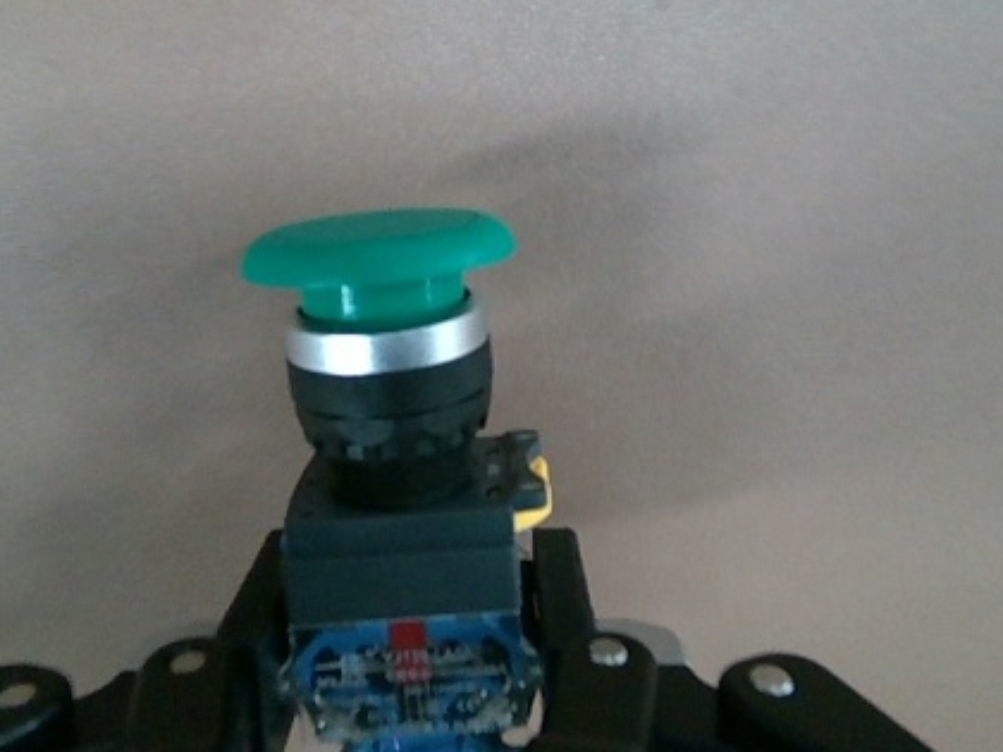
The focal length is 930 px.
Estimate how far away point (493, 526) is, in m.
0.124
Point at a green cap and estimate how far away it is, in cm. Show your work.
Position in the image: (388, 270)
Endpoints: (255, 283), (502, 258)
Span in pixels = √((502 − 255)² + (283 − 258)²) = 248 px
Actual span ≈ 3.4 cm
Distance = focal length × actual span ÷ span in pixels = 930 × 3.4 ÷ 248 = 12.8 cm
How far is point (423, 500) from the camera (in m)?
0.127
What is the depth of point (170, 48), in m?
0.173
